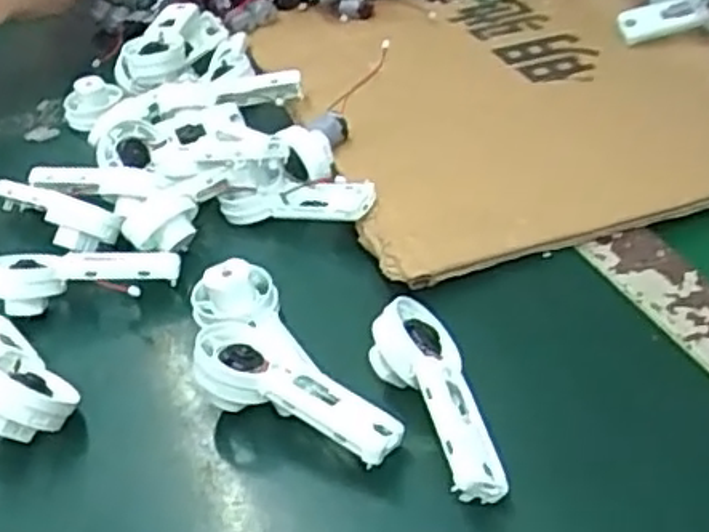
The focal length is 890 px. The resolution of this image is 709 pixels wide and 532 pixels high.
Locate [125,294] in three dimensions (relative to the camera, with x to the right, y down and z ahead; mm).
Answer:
(-115, 14, 449)

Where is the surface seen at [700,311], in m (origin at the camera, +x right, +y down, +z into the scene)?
(0.156, 0.021, 0.403)

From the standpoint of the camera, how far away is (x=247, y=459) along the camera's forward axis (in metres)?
0.37

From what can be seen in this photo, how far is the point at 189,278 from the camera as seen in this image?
1.520ft

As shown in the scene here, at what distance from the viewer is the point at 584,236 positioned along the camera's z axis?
44.7 centimetres

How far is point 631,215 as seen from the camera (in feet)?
1.48

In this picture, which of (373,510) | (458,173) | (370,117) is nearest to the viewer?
(373,510)

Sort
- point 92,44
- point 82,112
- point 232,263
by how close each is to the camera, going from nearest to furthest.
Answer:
point 232,263, point 82,112, point 92,44

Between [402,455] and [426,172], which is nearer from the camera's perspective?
[402,455]

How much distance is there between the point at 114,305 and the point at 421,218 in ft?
0.53

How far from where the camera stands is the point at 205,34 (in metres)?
0.67

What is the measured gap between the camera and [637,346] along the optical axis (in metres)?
0.39

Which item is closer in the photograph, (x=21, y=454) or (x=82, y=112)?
(x=21, y=454)

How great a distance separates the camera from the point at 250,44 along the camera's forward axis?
679mm

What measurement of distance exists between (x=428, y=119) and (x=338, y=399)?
0.24m

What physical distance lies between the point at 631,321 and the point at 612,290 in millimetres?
22

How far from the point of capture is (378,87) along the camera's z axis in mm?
571

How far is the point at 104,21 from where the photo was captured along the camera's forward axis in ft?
2.46

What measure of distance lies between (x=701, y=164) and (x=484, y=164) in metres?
0.11

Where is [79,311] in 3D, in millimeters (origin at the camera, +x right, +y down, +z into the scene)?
(-141, 23, 458)

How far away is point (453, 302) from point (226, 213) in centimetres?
14.9

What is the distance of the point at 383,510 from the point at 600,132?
0.878 feet

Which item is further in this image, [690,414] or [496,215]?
[496,215]
